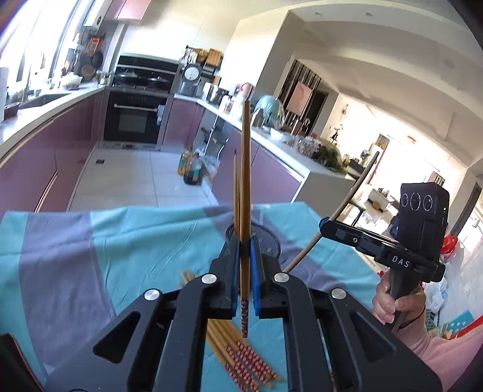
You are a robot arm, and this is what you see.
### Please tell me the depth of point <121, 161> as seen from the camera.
1725 mm from the camera.

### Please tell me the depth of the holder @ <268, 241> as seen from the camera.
408 mm from the camera.

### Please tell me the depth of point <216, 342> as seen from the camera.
182 mm from the camera.

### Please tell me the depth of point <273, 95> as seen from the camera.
1808 mm from the camera.

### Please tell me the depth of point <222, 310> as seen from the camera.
64 mm from the camera.

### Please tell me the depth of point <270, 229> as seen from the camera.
449 mm from the camera.

